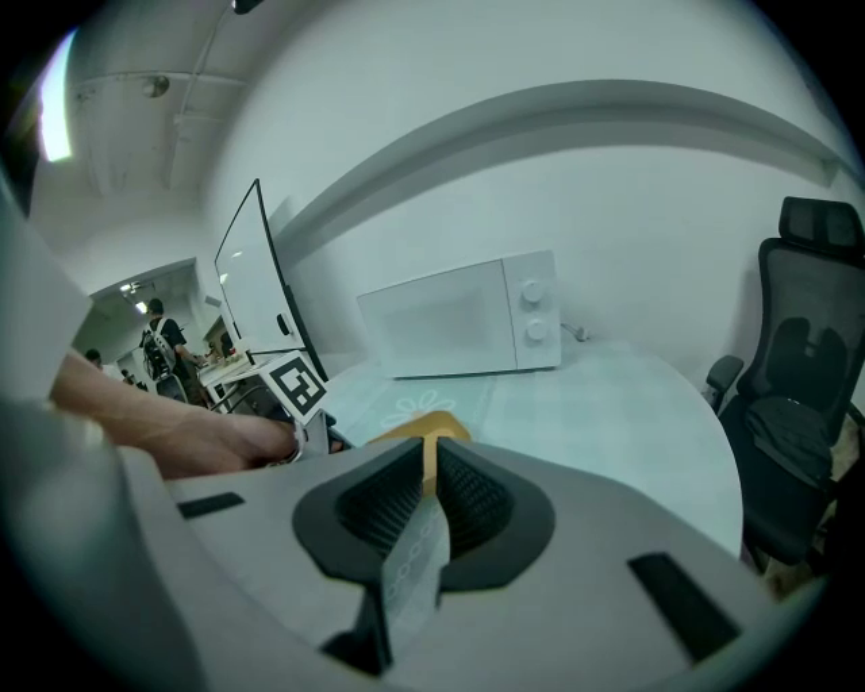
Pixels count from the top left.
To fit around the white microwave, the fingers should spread 9.3 in.
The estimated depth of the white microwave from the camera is 16.0 in.
